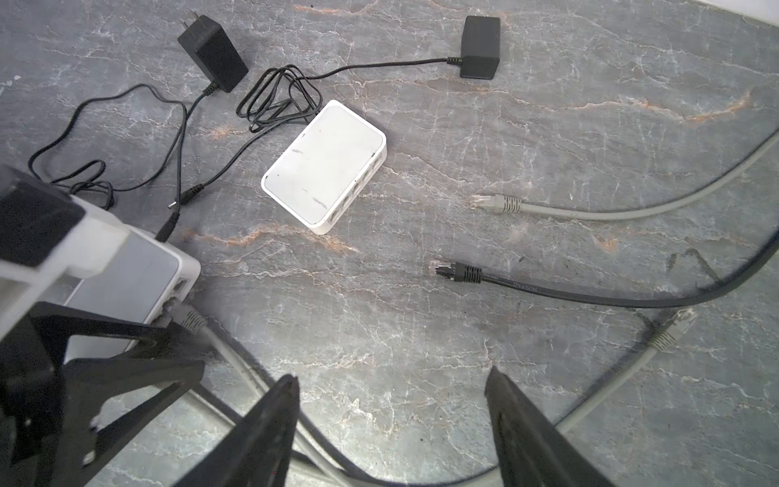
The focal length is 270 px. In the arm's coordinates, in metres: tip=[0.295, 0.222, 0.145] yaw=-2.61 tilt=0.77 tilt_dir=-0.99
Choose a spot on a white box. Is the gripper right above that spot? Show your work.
White box: at (317, 176)
Going straight down, the gripper lands at: (398, 353)
Error right in the image ~ -0.068 m
Error up in the image ~ 0.136 m
Image right, in the arm's axes = (cos(yaw), sin(yaw)) = (cos(-2.61), sin(-2.61)) = (-0.862, -0.507)
Image up, in the arm's axes = (-sin(yaw), cos(yaw)) = (0.507, -0.862)
Move = error right * image right + error up * image up = -0.068 * (-0.862, -0.507) + 0.136 * (0.507, -0.862) = (0.128, -0.083) m
Goal = tip + move = (0.295, 0.222) + (0.128, -0.083) = (0.423, 0.139) m
Length of the move = sqrt(0.128**2 + (-0.083)**2) = 0.153 m
Lined up (within 0.02 m)? 0.153 >= 0.02, so no
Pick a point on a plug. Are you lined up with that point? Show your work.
Plug: at (204, 39)
Going straight down, the gripper lands at: (398, 353)
Error right in the image ~ -0.172 m
Error up in the image ~ 0.252 m
Image right, in the arm's axes = (cos(yaw), sin(yaw)) = (cos(-2.61), sin(-2.61)) = (-0.862, -0.507)
Image up, in the arm's axes = (-sin(yaw), cos(yaw)) = (0.507, -0.862)
Move = error right * image right + error up * image up = -0.172 * (-0.862, -0.507) + 0.252 * (0.507, -0.862) = (0.276, -0.130) m
Goal = tip + move = (0.295, 0.222) + (0.276, -0.130) = (0.571, 0.092) m
Length of the move = sqrt(0.276**2 + (-0.130)**2) = 0.305 m
Lined up (within 0.02 m)? 0.305 >= 0.02, so no
